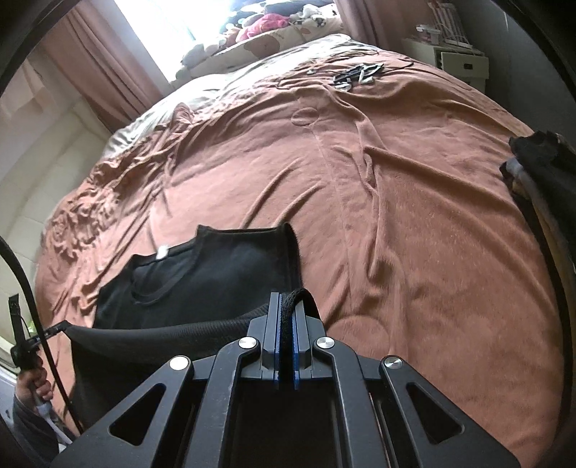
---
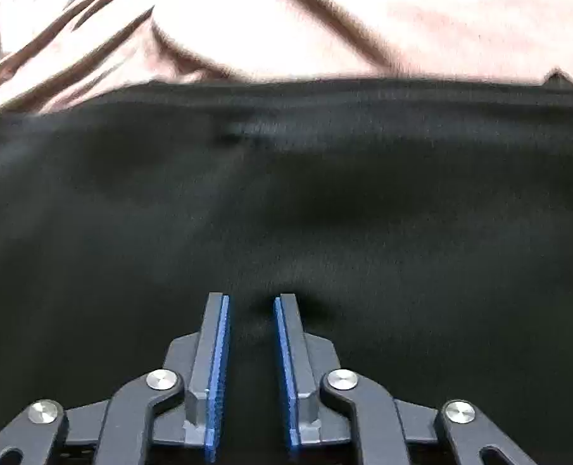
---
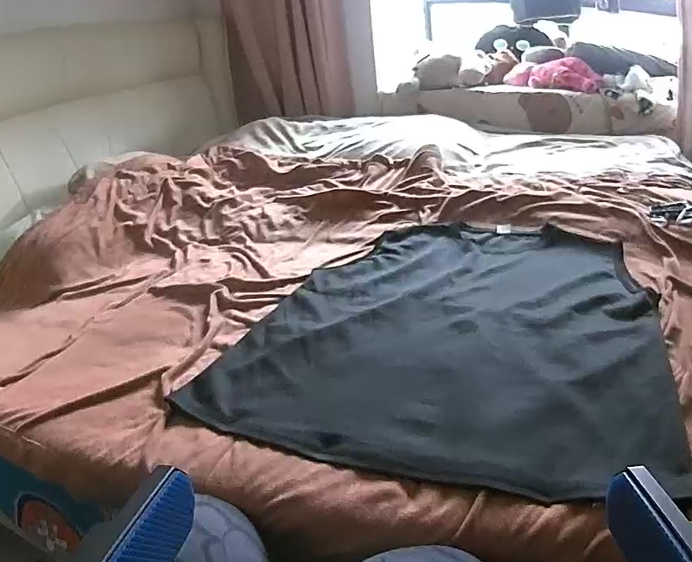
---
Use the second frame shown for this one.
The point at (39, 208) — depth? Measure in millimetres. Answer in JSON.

{"estimate_mm": 147}

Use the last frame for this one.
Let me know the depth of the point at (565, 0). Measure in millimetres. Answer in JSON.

{"estimate_mm": 1359}

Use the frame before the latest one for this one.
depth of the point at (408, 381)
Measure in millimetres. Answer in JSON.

{"estimate_mm": 106}

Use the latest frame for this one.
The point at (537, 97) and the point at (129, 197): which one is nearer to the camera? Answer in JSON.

{"estimate": "point at (129, 197)"}

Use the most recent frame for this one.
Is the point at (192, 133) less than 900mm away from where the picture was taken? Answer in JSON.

{"estimate": false}

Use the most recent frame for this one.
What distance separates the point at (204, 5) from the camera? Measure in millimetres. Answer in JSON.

{"estimate_mm": 1565}

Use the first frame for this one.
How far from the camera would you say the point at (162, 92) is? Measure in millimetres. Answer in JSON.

{"estimate_mm": 1063}

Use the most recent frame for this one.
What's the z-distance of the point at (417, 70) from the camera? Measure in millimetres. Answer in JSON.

{"estimate_mm": 1483}

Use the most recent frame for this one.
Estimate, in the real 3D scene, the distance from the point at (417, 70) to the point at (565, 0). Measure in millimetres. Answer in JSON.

{"estimate_mm": 564}

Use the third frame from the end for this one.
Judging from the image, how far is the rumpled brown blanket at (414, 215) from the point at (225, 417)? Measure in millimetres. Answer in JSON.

{"estimate_mm": 216}

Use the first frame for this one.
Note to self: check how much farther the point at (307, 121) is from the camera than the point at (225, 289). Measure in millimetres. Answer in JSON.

{"estimate_mm": 132}

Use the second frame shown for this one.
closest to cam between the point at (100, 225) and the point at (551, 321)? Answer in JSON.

{"estimate": "point at (551, 321)"}

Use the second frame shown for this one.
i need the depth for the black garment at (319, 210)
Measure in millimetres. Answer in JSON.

{"estimate_mm": 123}

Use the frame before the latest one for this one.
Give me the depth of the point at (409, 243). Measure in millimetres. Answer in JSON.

{"estimate_mm": 116}

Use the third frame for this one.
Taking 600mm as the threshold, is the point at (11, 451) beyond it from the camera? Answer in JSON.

{"estimate": false}

